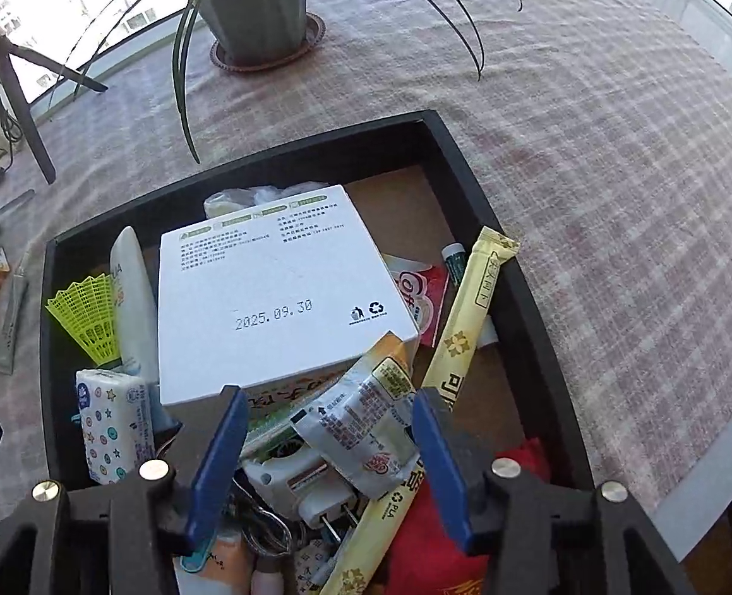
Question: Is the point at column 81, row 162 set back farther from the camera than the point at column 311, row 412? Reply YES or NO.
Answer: YES

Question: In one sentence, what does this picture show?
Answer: It shows a gripper held over a cluttered tray of packets, a box and other small household things.

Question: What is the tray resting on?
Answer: It is resting on a pale checked cloth.

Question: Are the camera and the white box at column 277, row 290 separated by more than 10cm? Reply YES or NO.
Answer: YES

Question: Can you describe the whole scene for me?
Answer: A dark-rimmed tray full of assorted small items sits on a checked cloth, with a white box, a long yellow paper packet, a pack of tissues and a yellow-green shuttlecock among them. Two blue-and-black gripper fingers reach in from the bottom of the view. A potted plant and what look like the legs of a small stand are near the top.

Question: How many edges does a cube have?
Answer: Twelve edges

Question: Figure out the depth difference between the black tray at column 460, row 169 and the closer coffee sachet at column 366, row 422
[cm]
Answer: Estimated 8.0cm.

